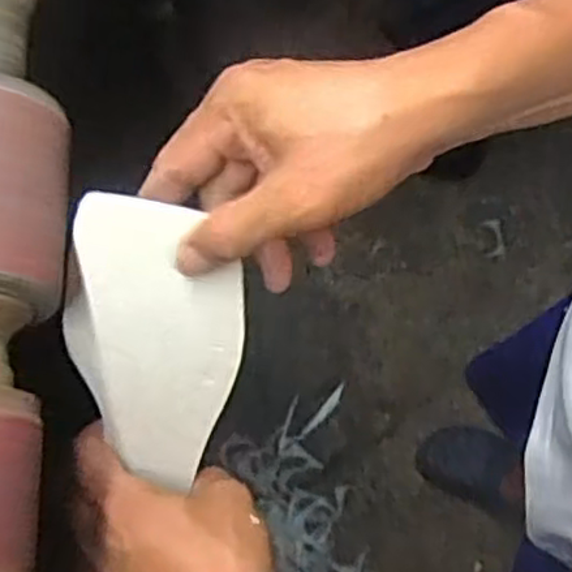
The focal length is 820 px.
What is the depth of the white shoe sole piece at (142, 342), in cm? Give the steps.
Opposite edges: (168, 204), (136, 475)
True size ≈ 13.8 cm
Size in pixels = √((168 − 136)² + (475 − 204)²) = 273 px
Depth = focal length × true size / size in pixels = 820 × 13.8 / 273 = 41.5 cm
